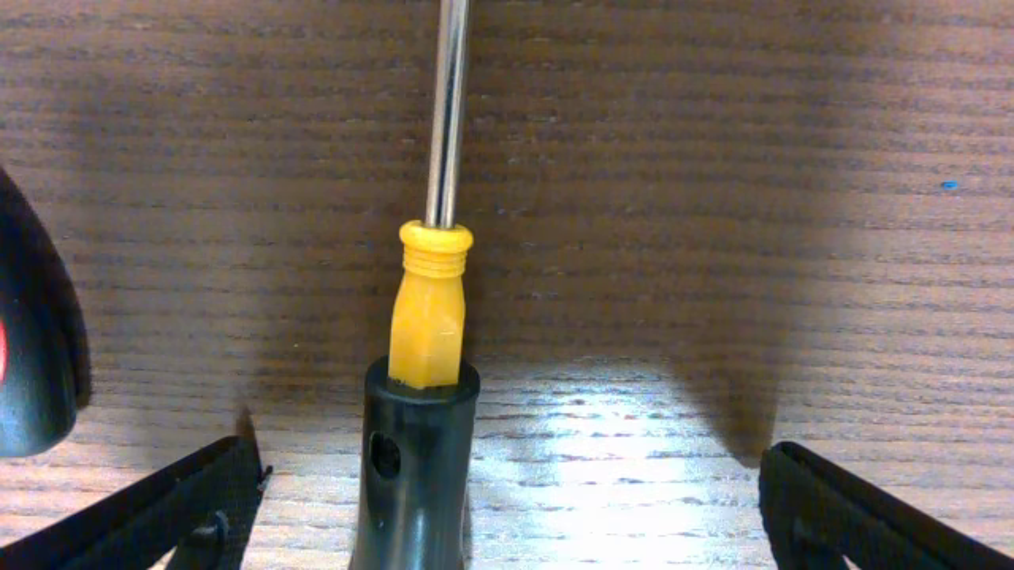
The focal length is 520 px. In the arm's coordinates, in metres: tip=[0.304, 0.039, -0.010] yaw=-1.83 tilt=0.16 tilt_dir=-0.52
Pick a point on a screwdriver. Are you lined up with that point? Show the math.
Screwdriver: at (420, 380)
Where the gripper would land: (506, 456)
Gap right in the picture ≈ -0.013 m
Gap up in the picture ≈ 0.025 m
Picture right, in the arm's axes = (cos(yaw), sin(yaw)) = (cos(-1.83), sin(-1.83)) = (-0.256, -0.967)
Picture up, in the arm's axes = (-sin(yaw), cos(yaw)) = (0.967, -0.256)
Move = gap right × picture right + gap up × picture up = -0.013 × (-0.256, -0.967) + 0.025 × (0.967, -0.256) = (0.028, 0.006) m
Target = tip + move = (0.304, 0.039) + (0.028, 0.006) = (0.332, 0.045) m
Length of the move = √(0.028² + 0.006²) = 0.029 m
Lined up (within 0.02 m)? 0.029 ≥ 0.02, so no
